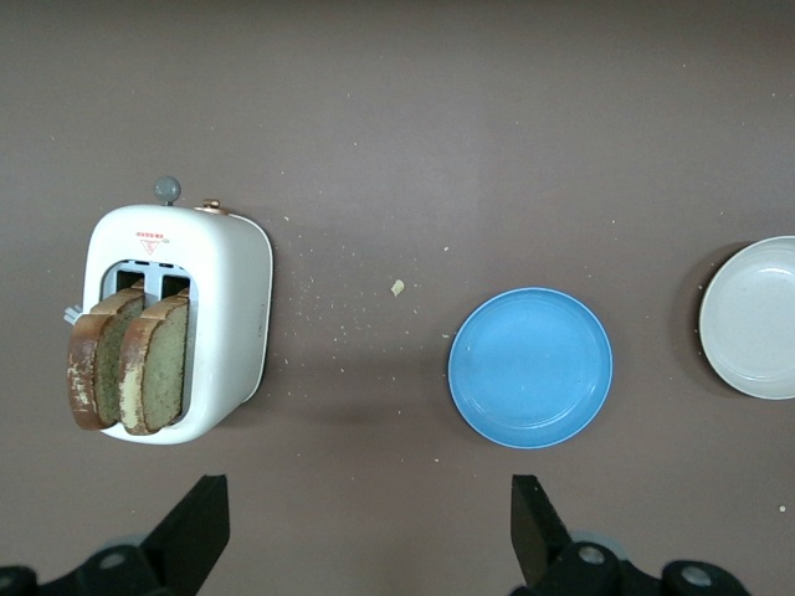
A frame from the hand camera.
(1) Not the length, the width: how wide is the blue plate @ (531, 366)?
Solution: 199 millimetres
(2) Which of the two, the white toaster or the beige plate @ (752, 317), is further from the camera?
Solution: the beige plate
(3) Say how far the beige plate @ (752, 317) is from the white toaster @ (229, 286).
Solution: 606 millimetres
